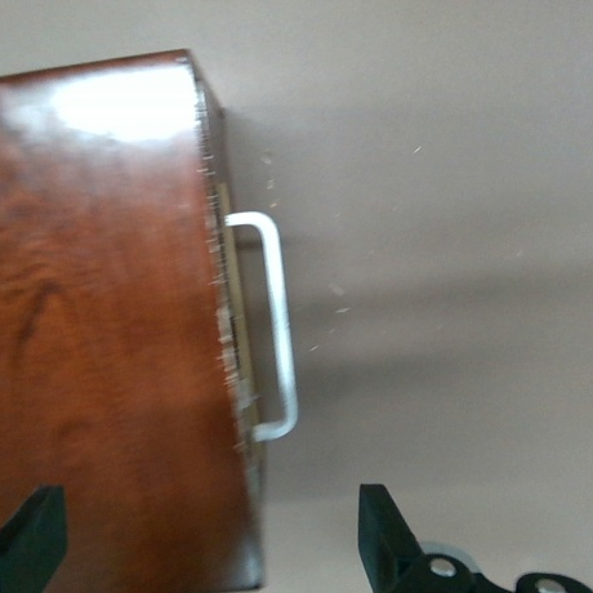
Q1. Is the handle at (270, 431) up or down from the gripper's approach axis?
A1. Down.

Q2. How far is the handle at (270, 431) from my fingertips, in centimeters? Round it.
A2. 21 centimeters.

